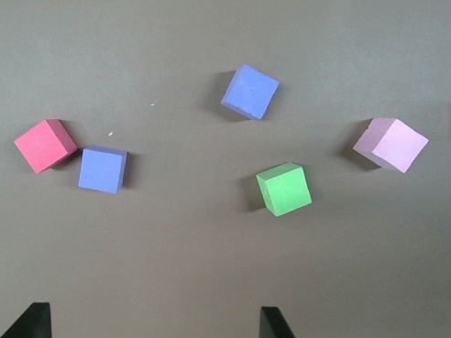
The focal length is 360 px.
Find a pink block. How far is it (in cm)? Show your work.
Location: (45, 144)
Endpoints: (26, 158), (66, 131)
Span in pixels = √((66 - 26)² + (158 - 131)²) = 48 px
Real span ≈ 7.5 cm
Depth = focal length × real span / span in pixels = 360 × 7.5 / 48 = 56.2 cm
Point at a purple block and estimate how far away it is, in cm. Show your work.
Location: (251, 90)
Endpoints: (240, 112), (260, 72)
Span in pixels = √((260 - 240)² + (112 - 72)²) = 45 px
Real span ≈ 6.3 cm
Depth = focal length × real span / span in pixels = 360 × 6.3 / 45 = 50.4 cm
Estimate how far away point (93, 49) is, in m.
0.557
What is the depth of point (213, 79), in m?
0.568
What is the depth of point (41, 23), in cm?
54.9
